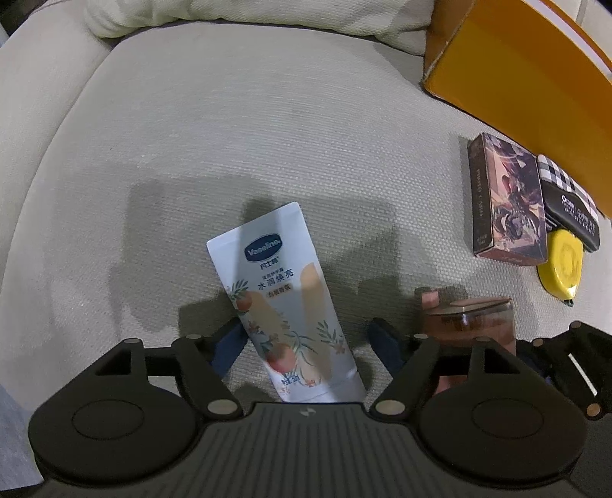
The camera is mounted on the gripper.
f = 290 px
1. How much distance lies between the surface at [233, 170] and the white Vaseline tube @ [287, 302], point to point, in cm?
9.2cm.
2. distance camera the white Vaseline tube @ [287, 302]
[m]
0.141m.
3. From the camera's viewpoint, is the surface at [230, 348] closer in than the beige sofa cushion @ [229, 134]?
Yes.
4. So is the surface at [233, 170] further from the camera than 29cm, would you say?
No.
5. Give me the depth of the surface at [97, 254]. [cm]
15.7cm.
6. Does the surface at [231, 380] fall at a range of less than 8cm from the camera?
No.
